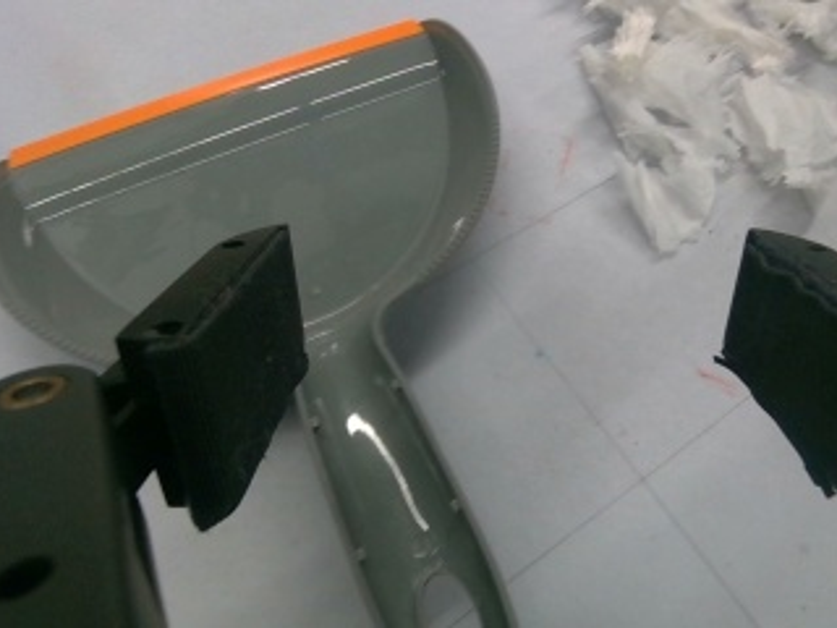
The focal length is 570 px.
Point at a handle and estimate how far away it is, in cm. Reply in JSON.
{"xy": [401, 508], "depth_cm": 15.4}
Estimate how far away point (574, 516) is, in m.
0.161
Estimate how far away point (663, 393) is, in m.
0.177
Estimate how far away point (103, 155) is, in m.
0.209
